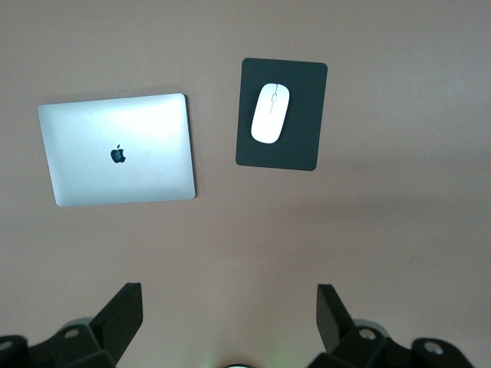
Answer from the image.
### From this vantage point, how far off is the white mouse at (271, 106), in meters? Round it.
~0.56 m

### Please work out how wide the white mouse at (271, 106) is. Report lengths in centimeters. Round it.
~6 cm

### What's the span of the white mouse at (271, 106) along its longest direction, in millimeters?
~112 mm

